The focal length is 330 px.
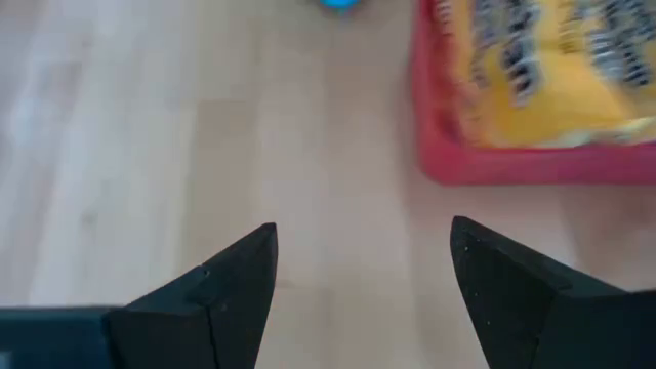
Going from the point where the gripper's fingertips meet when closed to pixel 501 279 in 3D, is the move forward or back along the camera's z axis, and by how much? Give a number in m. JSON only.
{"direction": "back", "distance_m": 0.030}

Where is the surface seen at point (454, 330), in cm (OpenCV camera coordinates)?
(6.8, 7.7, 17.7)

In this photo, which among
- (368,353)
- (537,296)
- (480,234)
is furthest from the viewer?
(368,353)

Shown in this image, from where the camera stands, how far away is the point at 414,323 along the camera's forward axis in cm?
17.9

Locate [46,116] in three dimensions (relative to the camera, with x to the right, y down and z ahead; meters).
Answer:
(-0.199, -0.049, 0.236)

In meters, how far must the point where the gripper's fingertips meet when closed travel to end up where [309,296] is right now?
0.09

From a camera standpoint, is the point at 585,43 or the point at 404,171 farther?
the point at 404,171

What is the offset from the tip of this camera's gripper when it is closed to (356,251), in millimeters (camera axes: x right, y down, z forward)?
(7, 19, 84)

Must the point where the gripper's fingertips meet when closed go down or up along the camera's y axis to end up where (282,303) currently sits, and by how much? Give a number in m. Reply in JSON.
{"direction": "down", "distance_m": 0.048}

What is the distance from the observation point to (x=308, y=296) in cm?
18.7

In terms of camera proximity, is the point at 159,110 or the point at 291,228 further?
the point at 159,110

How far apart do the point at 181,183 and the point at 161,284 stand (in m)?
0.06

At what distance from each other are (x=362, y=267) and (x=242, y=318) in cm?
12.3

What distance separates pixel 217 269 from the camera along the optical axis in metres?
0.07

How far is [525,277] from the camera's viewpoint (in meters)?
0.07

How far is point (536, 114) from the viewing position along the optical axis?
0.14m

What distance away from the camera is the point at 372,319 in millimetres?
181

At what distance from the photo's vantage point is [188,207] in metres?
0.21

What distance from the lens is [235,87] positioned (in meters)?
0.23

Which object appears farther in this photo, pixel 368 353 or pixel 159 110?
pixel 159 110

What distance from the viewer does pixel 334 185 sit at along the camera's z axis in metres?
0.21

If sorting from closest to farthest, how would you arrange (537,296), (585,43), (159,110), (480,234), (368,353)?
(537,296) → (480,234) → (585,43) → (368,353) → (159,110)

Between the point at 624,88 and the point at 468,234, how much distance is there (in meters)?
0.10

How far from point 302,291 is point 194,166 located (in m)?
0.11

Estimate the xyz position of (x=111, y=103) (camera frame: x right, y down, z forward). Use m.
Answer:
(-0.153, -0.059, 0.237)

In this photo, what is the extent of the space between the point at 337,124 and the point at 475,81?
0.09 meters

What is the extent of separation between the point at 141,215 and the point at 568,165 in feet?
0.80
